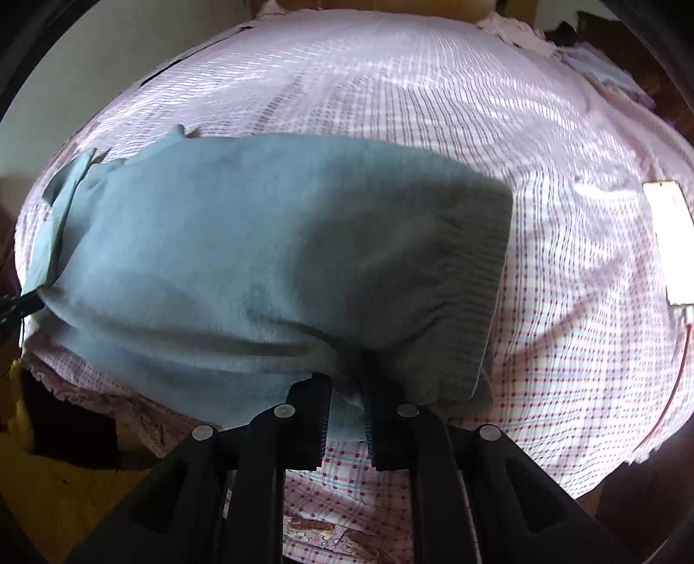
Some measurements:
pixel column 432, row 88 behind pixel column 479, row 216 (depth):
0.082 metres.
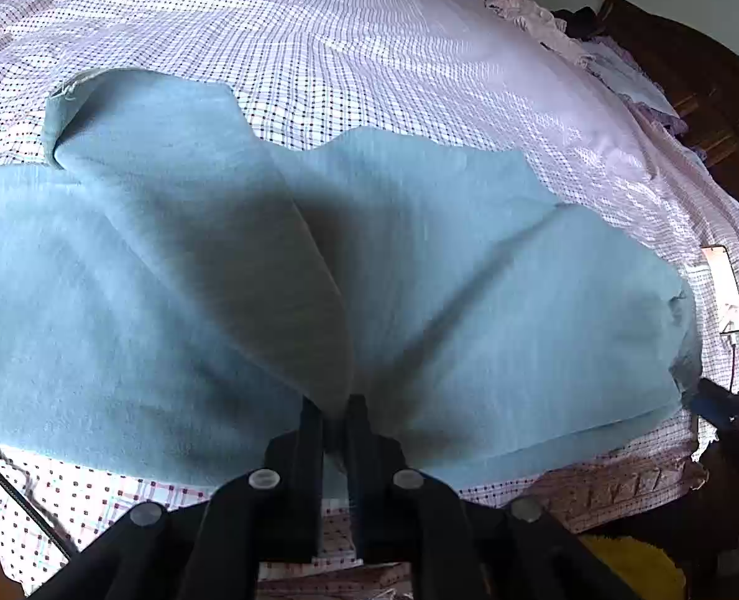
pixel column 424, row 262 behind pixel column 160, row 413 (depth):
0.073 metres.
